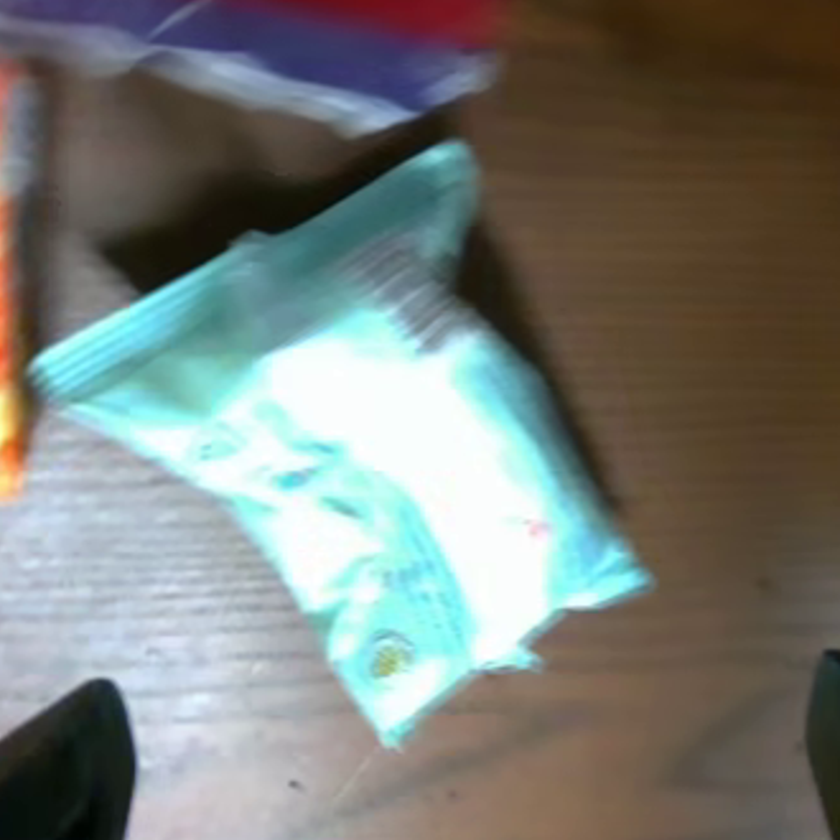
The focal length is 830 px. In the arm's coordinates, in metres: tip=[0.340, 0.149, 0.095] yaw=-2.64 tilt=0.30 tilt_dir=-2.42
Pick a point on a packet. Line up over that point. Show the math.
Packet: at (299, 375)
Where the gripper would land: (336, 481)
Gap right in the picture ≈ -0.006 m
Gap up in the picture ≈ 0.023 m
Picture right, in the arm's axes = (cos(yaw), sin(yaw)) = (cos(-2.64), sin(-2.64)) = (-0.877, -0.481)
Picture up, in the arm's axes = (-sin(yaw), cos(yaw)) = (0.481, -0.877)
Move = gap right * picture right + gap up * picture up = -0.006 * (-0.877, -0.481) + 0.023 * (0.481, -0.877) = (0.016, -0.017) m
Target = tip + move = (0.340, 0.149) + (0.016, -0.017) = (0.356, 0.132) m
Distance to move = sqrt(0.016^2 + (-0.017)^2) = 0.023 m
Already lined up (within 0.02 m)? 0.023 >= 0.02, so no
